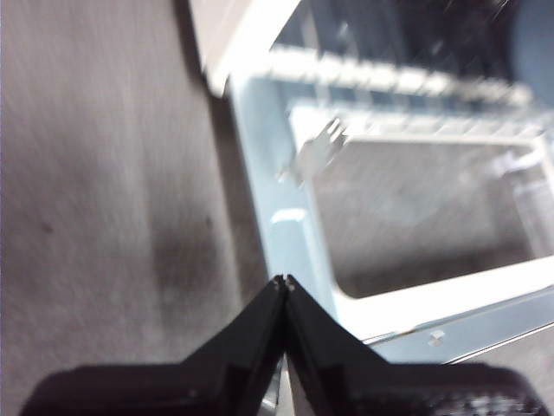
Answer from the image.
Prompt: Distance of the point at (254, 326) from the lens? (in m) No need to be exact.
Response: About 0.09 m.

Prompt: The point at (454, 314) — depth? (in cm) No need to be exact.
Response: Maybe 22 cm.

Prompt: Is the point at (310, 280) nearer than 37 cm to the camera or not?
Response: yes

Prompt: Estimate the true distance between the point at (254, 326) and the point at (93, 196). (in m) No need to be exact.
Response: That's roughly 0.14 m.

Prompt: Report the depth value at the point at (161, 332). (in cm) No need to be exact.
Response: Its depth is about 19 cm.

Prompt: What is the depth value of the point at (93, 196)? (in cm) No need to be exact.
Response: Somewhere near 20 cm.

